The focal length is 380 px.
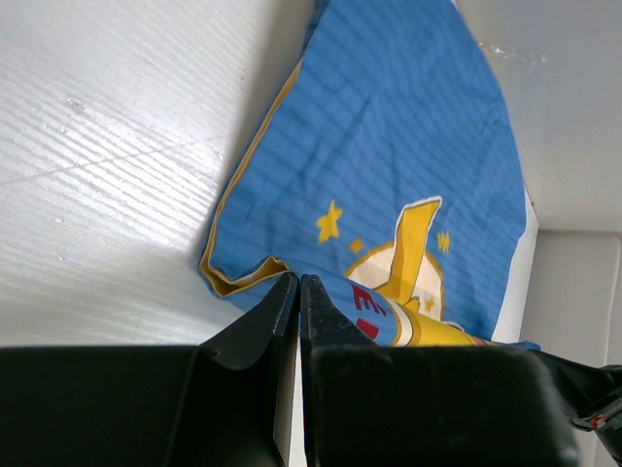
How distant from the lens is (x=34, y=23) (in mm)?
122

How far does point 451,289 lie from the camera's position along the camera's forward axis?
425 mm

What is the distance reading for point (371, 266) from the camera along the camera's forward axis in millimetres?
292

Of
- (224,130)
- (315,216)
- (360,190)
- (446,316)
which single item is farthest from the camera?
(446,316)

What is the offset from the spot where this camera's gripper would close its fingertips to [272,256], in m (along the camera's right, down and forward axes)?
(-0.016, -0.007, 0.051)

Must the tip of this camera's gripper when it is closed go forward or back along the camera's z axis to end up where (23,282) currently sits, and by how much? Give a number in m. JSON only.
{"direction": "back", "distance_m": 0.023}

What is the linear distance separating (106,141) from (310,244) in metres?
0.124

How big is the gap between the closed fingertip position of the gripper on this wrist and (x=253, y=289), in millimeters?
52

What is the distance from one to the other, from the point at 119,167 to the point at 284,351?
10.2 cm

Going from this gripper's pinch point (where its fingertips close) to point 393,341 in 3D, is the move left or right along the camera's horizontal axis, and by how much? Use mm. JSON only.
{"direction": "right", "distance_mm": 49}

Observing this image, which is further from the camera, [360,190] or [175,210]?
[360,190]

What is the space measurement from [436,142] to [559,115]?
26.9cm

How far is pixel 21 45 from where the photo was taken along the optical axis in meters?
0.120

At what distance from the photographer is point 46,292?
13.1cm

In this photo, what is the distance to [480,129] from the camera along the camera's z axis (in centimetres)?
38.8

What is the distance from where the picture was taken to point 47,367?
0.033 m

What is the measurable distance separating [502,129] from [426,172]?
0.161 meters

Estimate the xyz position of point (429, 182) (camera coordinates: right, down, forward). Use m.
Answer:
(0.106, -0.052, 0.348)

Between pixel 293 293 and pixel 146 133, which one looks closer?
pixel 293 293

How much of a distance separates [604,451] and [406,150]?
747 millimetres

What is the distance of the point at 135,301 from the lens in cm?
15.6

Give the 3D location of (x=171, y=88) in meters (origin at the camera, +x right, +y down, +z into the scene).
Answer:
(-0.060, -0.063, 0.159)

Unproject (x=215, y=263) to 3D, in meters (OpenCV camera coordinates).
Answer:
(-0.047, 0.011, 0.180)

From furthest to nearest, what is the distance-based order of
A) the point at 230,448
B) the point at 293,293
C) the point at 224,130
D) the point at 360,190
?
the point at 360,190, the point at 224,130, the point at 293,293, the point at 230,448

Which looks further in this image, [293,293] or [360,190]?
[360,190]

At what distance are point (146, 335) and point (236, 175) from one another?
3.25 inches

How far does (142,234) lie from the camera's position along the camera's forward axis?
0.510ft
